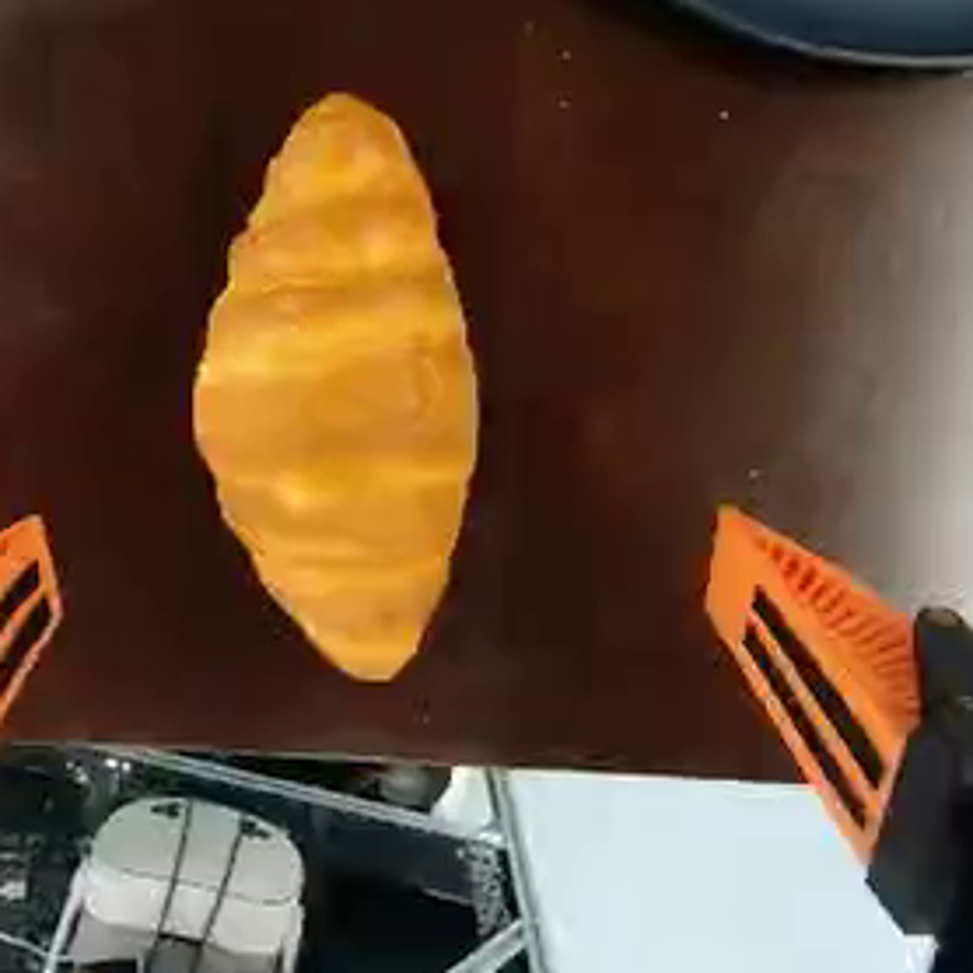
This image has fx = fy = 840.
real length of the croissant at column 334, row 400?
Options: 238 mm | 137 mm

137 mm

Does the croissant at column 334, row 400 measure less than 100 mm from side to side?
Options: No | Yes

Yes

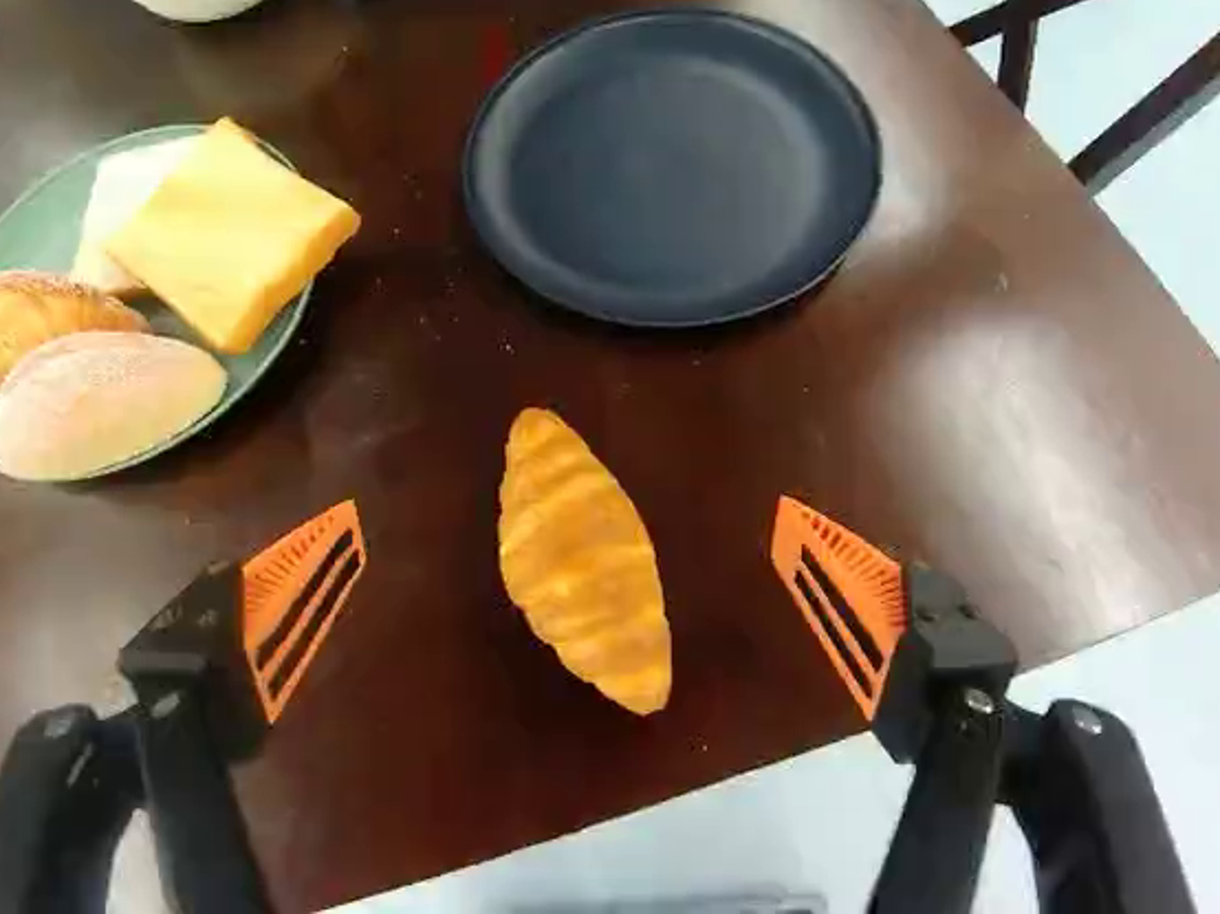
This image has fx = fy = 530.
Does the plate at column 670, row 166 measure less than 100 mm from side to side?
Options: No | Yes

No

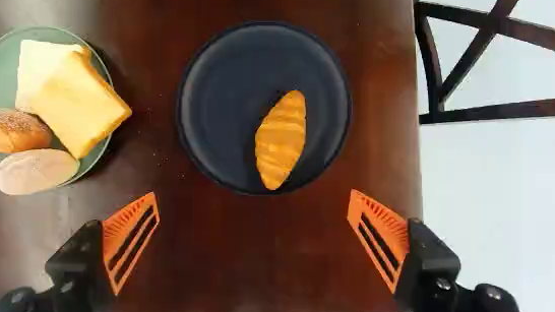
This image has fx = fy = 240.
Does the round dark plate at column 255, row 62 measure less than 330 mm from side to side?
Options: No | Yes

Yes

